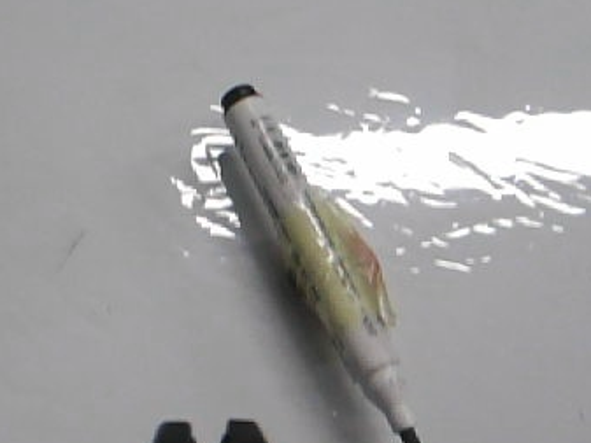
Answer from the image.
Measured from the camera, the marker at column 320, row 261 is 27.2 cm away.
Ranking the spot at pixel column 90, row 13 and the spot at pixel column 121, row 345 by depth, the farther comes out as the spot at pixel column 90, row 13.
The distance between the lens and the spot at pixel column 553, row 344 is 29.8 cm.
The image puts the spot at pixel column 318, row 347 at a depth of 28.6 cm.
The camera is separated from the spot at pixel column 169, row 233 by 29.8 cm.
